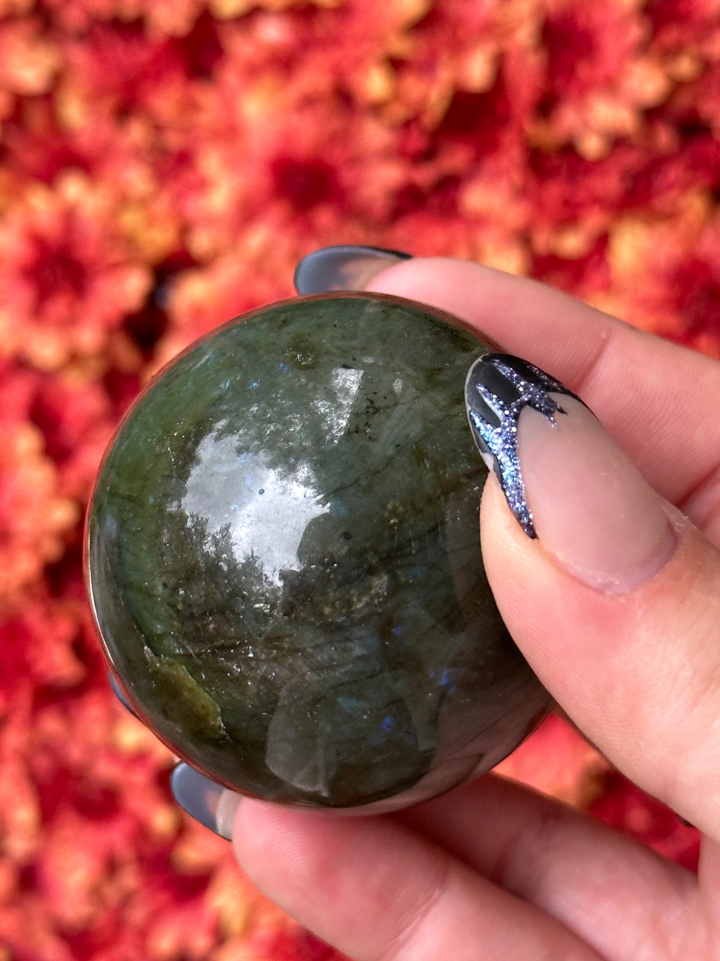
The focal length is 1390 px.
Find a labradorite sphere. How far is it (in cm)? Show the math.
Location: (310, 558)
Edges: (268, 308), (353, 804)
Apparent size = sqrt((353 - 268)^2 + (804 - 308)^2) = 503 px
Real size: about 5.5 cm
Distance from the camera = focal length * real size / apparent size = 1390 * 5.5 / 503 = 15.2 cm
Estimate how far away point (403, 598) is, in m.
0.148
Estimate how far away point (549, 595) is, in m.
0.144
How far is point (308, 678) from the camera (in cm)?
14.9
